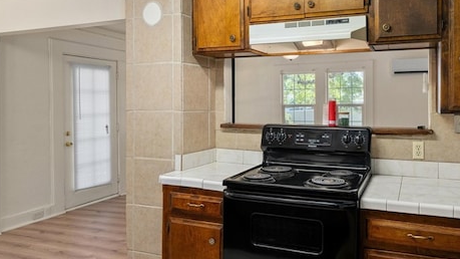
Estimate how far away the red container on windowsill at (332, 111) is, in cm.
251.0
